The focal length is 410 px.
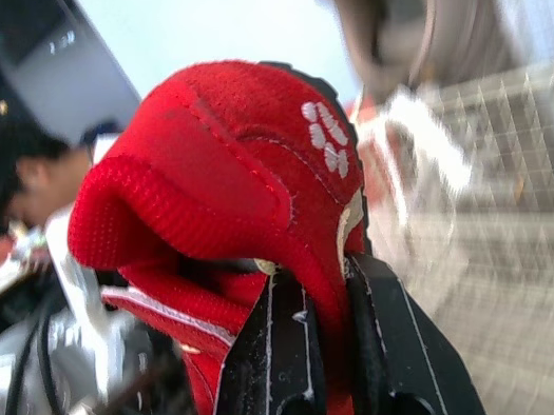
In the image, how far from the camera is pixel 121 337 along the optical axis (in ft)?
0.570

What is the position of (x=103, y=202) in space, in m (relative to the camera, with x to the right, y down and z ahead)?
(-0.030, -0.001, 0.072)

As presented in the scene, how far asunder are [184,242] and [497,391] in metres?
0.271

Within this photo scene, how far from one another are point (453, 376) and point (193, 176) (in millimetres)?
52

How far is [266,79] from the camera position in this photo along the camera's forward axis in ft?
0.285

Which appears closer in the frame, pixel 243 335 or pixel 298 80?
pixel 243 335

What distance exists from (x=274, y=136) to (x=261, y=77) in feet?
0.053

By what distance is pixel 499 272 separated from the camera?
1.022 ft

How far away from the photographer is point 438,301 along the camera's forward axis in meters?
0.327

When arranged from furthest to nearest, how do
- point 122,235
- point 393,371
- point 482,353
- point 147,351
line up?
point 482,353
point 147,351
point 122,235
point 393,371

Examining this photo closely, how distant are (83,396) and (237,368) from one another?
0.225 metres

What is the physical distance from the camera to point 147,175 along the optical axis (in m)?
0.068

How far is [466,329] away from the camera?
0.312 meters

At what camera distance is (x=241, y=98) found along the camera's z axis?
3.15 inches

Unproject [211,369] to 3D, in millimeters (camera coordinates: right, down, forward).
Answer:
(-18, 43, 108)

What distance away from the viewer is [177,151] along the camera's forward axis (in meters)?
0.071

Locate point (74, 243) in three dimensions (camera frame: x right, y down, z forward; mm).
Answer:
(-42, 8, 85)

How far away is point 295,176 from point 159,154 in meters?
0.024

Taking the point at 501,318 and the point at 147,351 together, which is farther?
the point at 501,318

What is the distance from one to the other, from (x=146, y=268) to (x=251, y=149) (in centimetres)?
3.9

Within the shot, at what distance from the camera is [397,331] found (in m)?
0.064

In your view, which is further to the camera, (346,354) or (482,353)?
(482,353)

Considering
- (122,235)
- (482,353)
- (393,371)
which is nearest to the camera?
(393,371)
